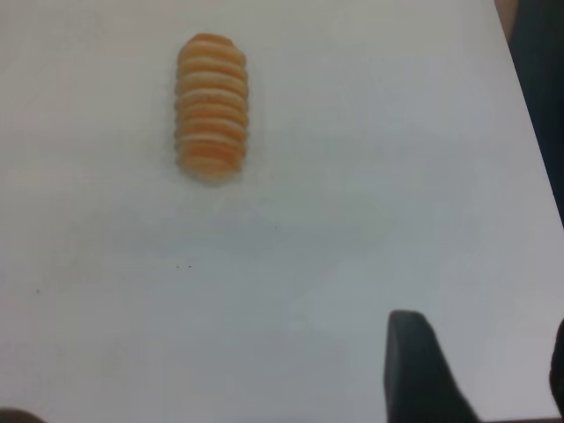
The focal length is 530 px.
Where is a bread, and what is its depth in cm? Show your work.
Location: (212, 88)
Edges: (211, 34), (211, 181)
Apparent size = 181 - 34 = 147 px
Physical size ≈ 14.5 cm
Distance from the camera = focal length × physical size / apparent size = 530 × 14.5 / 147 = 52.3 cm
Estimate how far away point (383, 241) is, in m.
0.478
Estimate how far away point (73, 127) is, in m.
0.499
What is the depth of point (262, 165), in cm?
50.0
